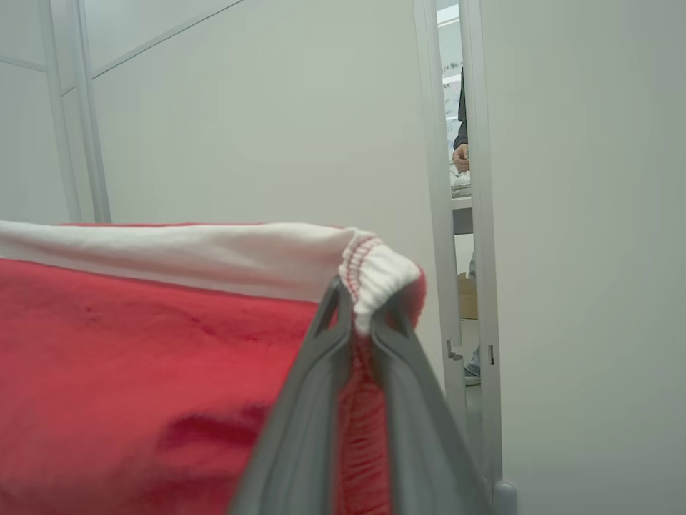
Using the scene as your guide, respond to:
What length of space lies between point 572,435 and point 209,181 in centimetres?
89.2

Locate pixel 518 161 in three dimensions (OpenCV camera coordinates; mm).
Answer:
(286, -157, 565)

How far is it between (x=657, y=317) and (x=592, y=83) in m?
0.363

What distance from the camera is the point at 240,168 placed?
31.58 inches

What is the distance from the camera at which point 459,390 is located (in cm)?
65.0

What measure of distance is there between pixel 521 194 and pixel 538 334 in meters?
0.232

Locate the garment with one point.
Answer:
(106, 344)

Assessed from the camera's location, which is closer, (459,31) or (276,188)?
(459,31)

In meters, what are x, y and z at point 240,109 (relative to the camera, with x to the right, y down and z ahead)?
(-0.227, -0.329, 0.781)

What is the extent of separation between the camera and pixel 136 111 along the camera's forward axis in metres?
0.921

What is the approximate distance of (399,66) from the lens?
2.046 feet

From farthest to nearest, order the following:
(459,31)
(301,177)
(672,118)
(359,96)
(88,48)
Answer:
(88,48) → (301,177) → (359,96) → (459,31) → (672,118)

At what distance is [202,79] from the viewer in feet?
2.675

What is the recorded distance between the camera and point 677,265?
48.7 cm

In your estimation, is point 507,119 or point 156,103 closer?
point 507,119

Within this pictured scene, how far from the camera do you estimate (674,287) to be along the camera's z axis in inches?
19.32

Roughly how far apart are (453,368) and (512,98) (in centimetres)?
47.6

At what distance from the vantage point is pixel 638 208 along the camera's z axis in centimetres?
50.2
